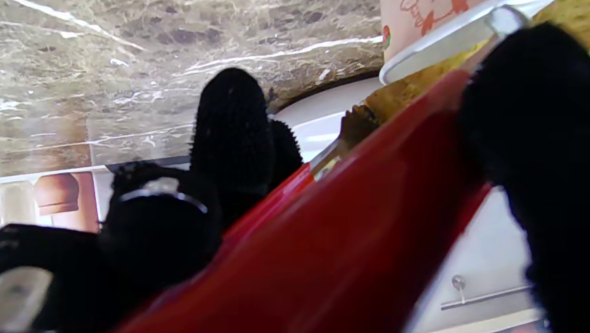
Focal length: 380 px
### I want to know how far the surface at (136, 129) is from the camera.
It's about 41.0 cm away.

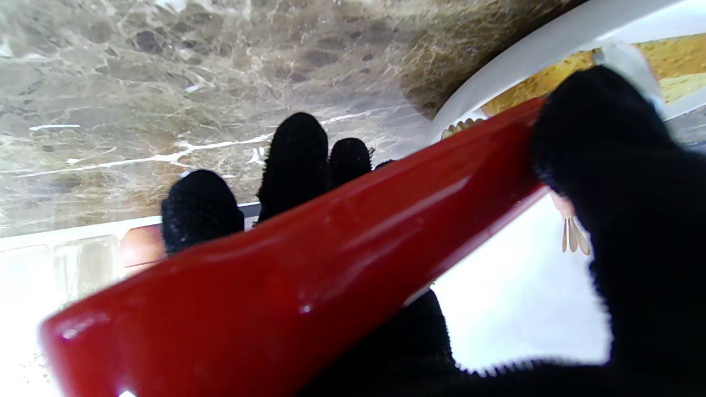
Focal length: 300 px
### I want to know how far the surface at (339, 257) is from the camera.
It's about 7.1 cm away.

